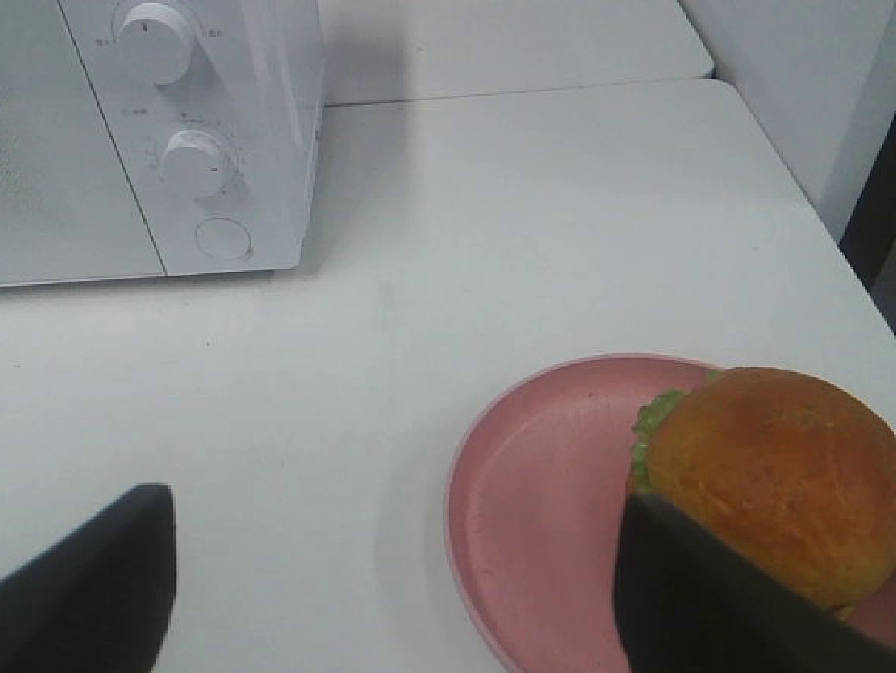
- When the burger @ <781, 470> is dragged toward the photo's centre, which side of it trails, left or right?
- Right
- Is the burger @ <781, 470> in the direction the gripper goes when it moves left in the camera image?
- No
